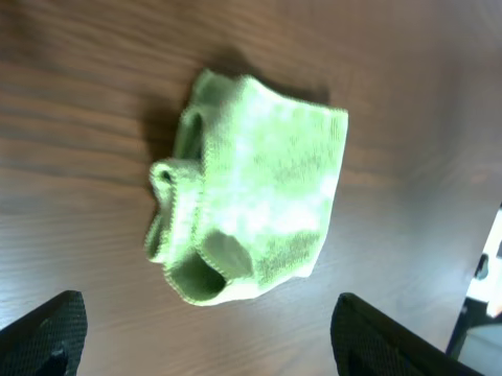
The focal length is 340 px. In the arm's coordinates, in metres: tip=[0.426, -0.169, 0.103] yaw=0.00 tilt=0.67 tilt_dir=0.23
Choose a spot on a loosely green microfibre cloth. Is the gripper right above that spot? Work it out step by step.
Loosely green microfibre cloth: at (246, 182)
Spot straight below the gripper: (73, 197)
Gap right in the picture ≈ 0.090 m
Gap up in the picture ≈ 0.003 m
Picture right, in the arm's axes = (cos(yaw), sin(yaw)) = (cos(0.00), sin(0.00)) = (1.000, 0.000)
Picture up, in the arm's axes = (-sin(yaw), cos(yaw)) = (0.000, 1.000)
Move = gap right × picture right + gap up × picture up = 0.090 × (1.000, 0.000) + 0.003 × (0.000, 1.000) = (0.090, 0.003) m
Target = tip + move = (0.426, -0.169) + (0.090, 0.003) = (0.516, -0.166) m
Length of the move = √(0.090² + 0.003²) = 0.090 m
Lined up (within 0.02 m)? 0.090 ≥ 0.02, so no
